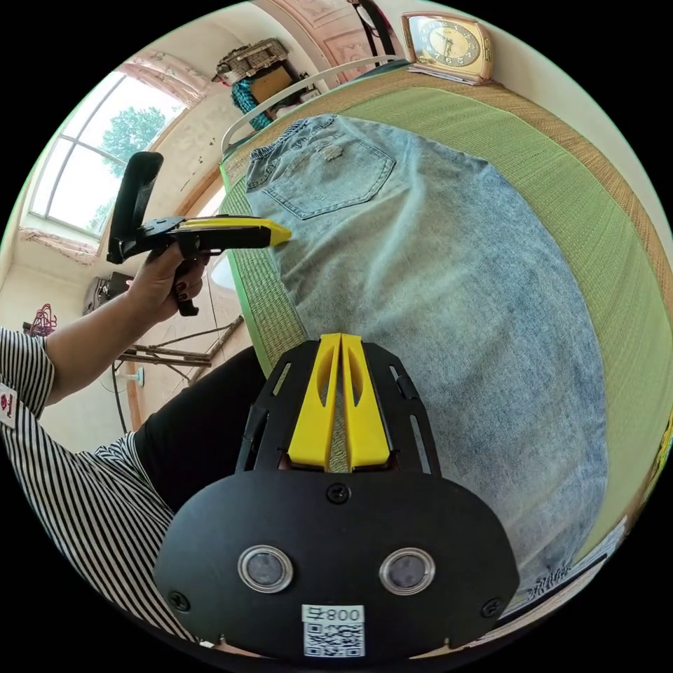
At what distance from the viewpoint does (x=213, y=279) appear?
1.429m

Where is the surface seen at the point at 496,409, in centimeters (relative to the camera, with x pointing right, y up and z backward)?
(16.5, -7.0, -15.9)

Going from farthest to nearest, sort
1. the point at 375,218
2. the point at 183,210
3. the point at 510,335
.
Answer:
the point at 183,210 → the point at 375,218 → the point at 510,335

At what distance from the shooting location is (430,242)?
0.688ft

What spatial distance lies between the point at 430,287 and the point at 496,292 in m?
0.082

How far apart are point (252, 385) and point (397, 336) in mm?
210

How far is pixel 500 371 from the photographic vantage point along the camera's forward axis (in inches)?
6.46

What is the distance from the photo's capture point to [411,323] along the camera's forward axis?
0.679 ft

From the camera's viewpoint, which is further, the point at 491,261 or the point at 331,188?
the point at 331,188

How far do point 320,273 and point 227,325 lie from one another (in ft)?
3.950

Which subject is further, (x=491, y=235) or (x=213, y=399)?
(x=213, y=399)

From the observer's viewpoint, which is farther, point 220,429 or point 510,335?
point 220,429

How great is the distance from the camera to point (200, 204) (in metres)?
1.990

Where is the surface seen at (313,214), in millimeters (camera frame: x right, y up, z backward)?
(-41, 205, -276)

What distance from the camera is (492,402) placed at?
0.163 meters

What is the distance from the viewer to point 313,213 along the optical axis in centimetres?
27.7

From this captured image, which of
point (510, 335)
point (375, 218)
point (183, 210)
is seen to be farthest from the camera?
point (183, 210)

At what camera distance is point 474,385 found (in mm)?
173

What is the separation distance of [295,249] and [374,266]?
125mm

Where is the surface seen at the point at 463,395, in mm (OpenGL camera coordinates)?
(130, -54, -176)

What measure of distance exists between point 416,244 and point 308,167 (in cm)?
28.5

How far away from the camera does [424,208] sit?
0.213 m

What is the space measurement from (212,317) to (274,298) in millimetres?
1379
